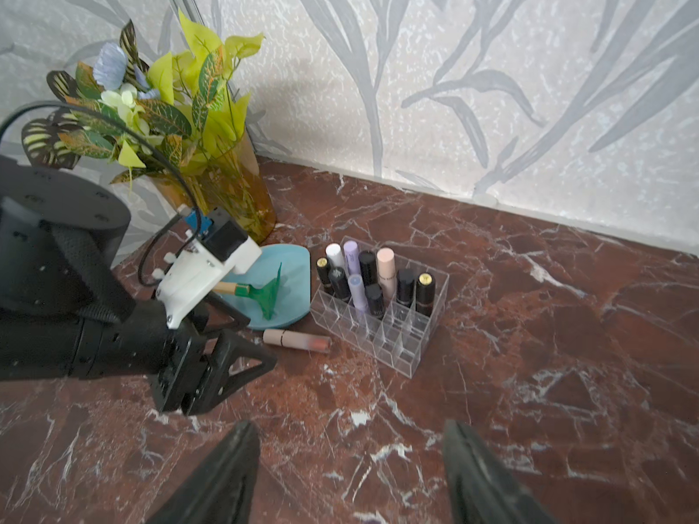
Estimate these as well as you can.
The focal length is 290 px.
**Question:** distance from camera to point 649,267? I need it in mm.
**Answer:** 377

**Question:** What distance separates point 629,60 from point 236,416? I need it in mm.
**Answer:** 589

**Question:** Hey, which is nearer the camera, point 30,239 or point 516,344?
**Answer:** point 30,239

